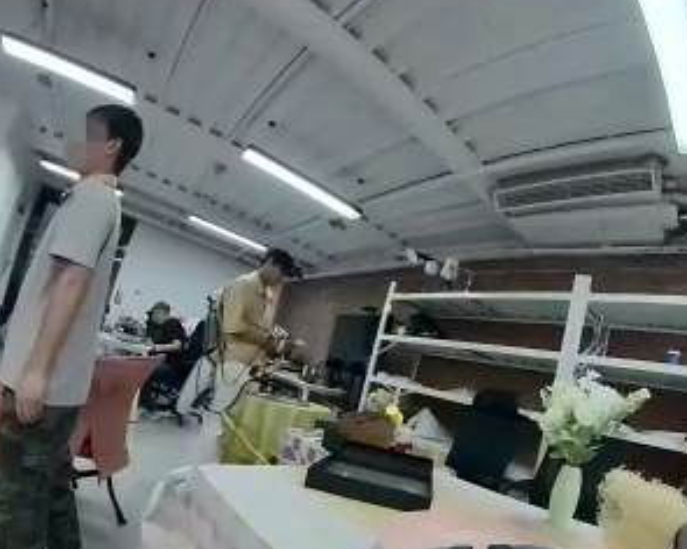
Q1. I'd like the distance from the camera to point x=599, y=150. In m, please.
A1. 1.92 meters

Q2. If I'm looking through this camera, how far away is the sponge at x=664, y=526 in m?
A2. 0.10 meters

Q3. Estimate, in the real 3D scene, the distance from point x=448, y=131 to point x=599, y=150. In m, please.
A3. 1.08 meters

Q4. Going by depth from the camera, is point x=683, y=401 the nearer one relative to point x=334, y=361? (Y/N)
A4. Y

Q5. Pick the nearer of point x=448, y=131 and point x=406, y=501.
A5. point x=406, y=501

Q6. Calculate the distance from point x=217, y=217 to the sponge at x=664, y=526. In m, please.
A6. 5.75 meters

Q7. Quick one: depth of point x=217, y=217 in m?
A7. 5.42 meters

